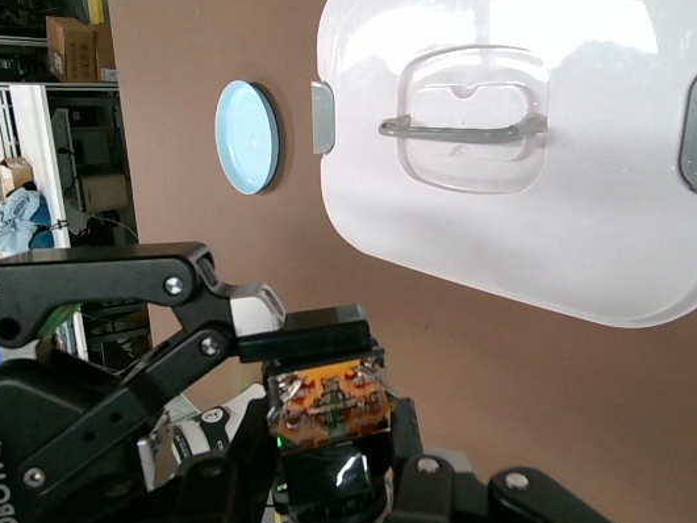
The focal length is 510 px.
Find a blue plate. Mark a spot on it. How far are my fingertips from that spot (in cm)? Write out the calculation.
Where the fingertips would meet: pixel (331, 425), depth ≈ 16.4 cm
Blue plate: pixel (246, 122), depth ≈ 84.3 cm
Ahead = object depth - fingertip depth = 84.3 - 16.4 = 67.9 cm
Right of the fingertips ≈ -18.5 cm
Down from the fingertips ≈ -25.4 cm
Distance = sqrt(ahead^2 + right^2 + down^2) = sqrt(67.9^2 + (-18.5)^2 + (-25.4)^2) = 74.8 cm
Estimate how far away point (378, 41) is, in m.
0.397
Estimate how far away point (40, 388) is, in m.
0.159
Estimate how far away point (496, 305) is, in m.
0.548
